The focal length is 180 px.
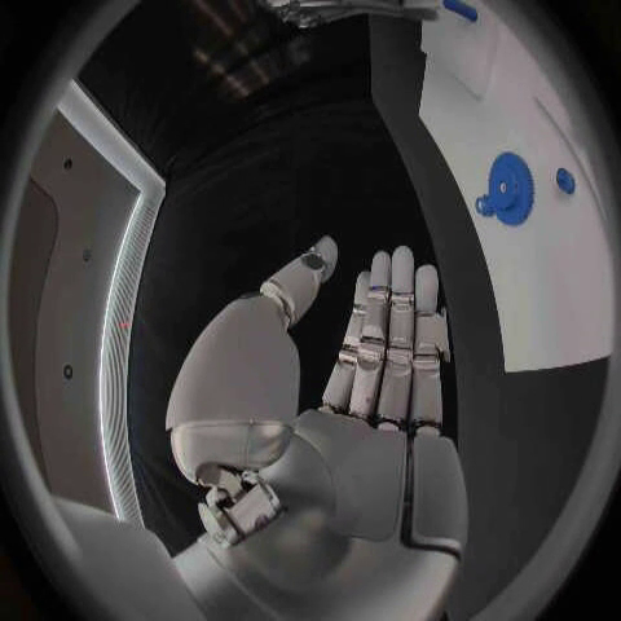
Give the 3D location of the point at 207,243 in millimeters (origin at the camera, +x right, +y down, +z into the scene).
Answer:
(-594, -304, 865)

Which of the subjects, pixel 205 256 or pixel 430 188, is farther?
pixel 205 256

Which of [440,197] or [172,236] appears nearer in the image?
[440,197]

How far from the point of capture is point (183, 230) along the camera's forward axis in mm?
960

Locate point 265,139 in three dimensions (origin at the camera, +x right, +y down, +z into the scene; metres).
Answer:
(-0.290, -0.846, 0.867)

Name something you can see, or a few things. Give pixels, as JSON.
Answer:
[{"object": "gear", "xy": [507, 172]}]

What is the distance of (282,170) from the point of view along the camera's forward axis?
0.79 m

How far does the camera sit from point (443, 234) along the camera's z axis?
28.8cm

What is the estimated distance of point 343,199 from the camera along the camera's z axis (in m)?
0.66

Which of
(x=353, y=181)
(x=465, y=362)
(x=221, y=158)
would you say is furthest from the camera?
(x=221, y=158)

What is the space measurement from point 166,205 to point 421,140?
5.789 feet

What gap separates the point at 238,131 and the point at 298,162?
0.67 metres

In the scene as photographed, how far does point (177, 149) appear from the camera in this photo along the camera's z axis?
37.56 inches

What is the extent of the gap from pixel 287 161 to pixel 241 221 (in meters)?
0.35

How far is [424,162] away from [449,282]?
0.22 m

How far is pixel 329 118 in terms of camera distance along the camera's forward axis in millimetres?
767

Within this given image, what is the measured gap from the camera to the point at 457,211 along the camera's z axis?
224mm

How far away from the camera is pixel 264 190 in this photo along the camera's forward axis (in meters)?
0.81
